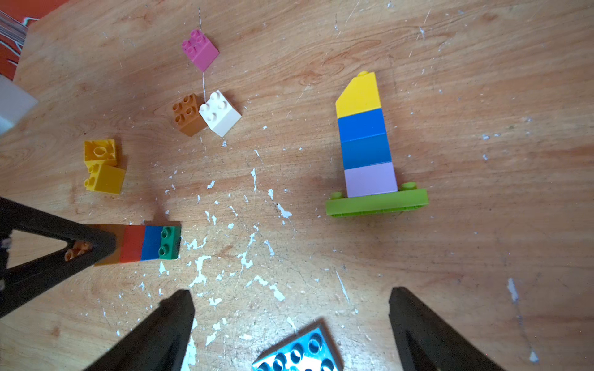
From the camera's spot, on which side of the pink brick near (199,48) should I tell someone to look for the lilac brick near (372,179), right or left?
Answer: Right
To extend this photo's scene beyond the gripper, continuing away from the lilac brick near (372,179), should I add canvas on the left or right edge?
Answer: Left
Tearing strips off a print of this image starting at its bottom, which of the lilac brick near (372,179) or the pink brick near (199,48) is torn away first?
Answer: The lilac brick
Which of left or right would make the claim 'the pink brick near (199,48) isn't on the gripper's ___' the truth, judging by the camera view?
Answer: Right
